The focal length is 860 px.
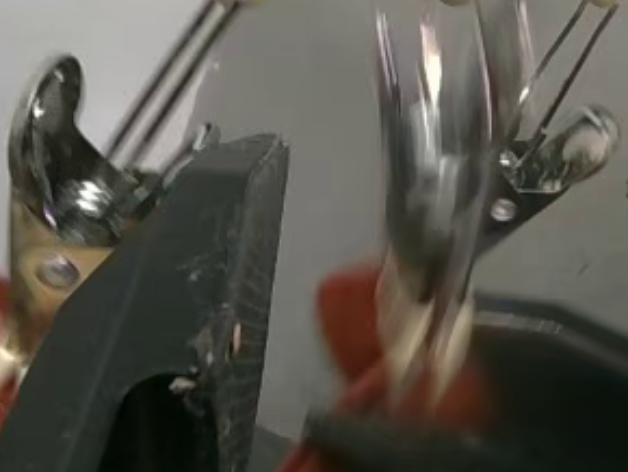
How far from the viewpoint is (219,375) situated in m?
0.070

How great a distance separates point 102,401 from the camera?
0.217 ft

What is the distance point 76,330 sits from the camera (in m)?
0.072

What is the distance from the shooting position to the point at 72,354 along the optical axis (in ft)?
0.230

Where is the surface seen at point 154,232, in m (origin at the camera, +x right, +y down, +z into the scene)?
(-0.014, -0.001, 0.081)

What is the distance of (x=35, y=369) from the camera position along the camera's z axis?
7.0cm

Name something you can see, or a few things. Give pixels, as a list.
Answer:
- silver clip (438, 174)

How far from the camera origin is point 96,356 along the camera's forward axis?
0.069 m

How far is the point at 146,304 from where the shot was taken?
0.240 ft

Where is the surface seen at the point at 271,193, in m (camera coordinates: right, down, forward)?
(-0.005, -0.005, 0.104)

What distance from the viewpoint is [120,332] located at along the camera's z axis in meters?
0.071
